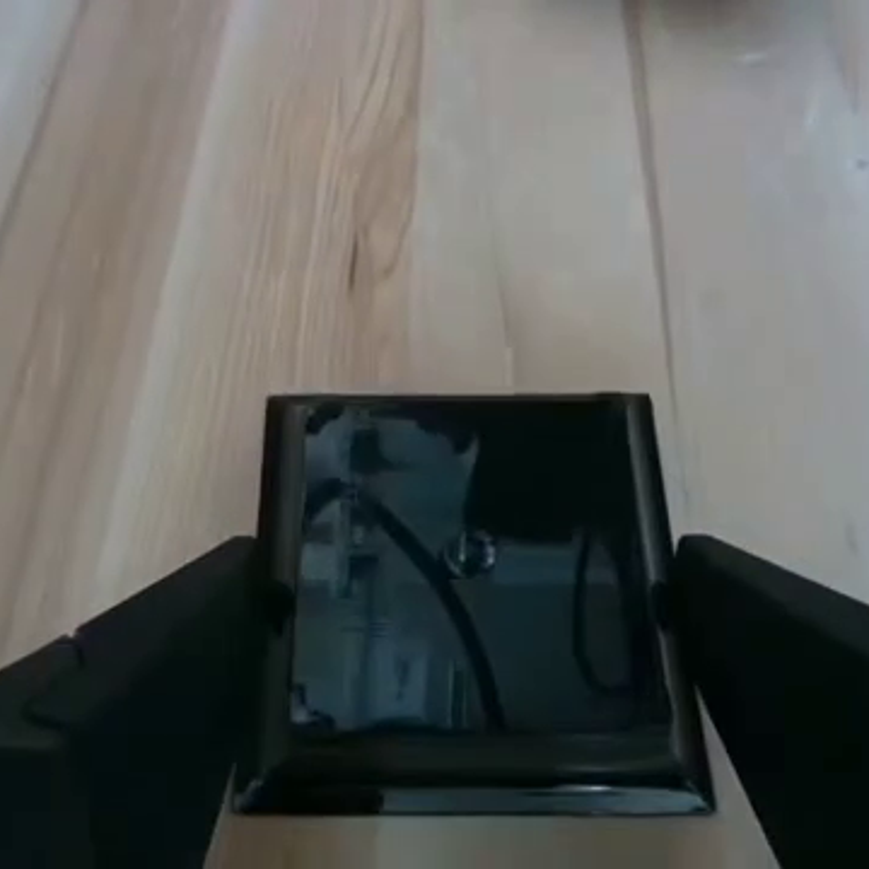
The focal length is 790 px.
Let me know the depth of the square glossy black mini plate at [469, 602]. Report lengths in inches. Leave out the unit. 3.7
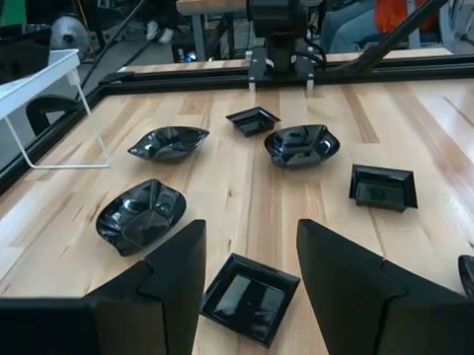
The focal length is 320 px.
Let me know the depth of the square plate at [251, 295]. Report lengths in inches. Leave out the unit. 9.9
